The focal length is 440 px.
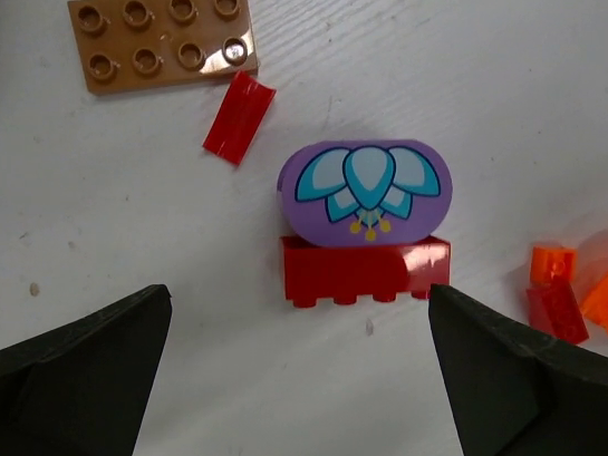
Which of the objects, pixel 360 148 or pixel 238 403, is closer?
pixel 360 148

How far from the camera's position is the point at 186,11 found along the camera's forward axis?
163mm

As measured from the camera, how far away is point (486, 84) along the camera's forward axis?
188 millimetres

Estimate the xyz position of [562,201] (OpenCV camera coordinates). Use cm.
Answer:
(12.1, -1.2, 20.0)

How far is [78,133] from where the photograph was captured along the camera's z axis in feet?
0.567

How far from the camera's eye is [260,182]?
0.602ft

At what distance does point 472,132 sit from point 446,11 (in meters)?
0.050

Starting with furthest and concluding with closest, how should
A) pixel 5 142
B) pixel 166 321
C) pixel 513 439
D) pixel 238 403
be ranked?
pixel 238 403
pixel 5 142
pixel 166 321
pixel 513 439

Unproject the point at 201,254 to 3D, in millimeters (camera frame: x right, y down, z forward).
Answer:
(-43, 11, 185)

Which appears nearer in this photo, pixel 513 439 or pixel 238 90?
pixel 513 439

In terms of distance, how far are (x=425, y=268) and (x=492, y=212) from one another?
0.187 ft

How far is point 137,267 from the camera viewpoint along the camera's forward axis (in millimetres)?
183

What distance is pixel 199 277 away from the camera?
18.6 centimetres

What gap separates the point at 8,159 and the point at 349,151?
132mm

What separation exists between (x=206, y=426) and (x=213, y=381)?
2.2 centimetres

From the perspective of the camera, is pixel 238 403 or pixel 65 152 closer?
pixel 65 152

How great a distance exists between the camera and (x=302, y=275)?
0.527 ft

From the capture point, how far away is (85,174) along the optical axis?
6.90 inches

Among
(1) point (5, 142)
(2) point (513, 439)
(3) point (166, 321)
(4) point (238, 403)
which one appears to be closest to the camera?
(2) point (513, 439)

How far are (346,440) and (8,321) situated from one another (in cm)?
15.9

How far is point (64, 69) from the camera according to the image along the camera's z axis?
0.169 m

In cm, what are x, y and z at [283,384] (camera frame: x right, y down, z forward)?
(-0.9, 7.2, 19.8)
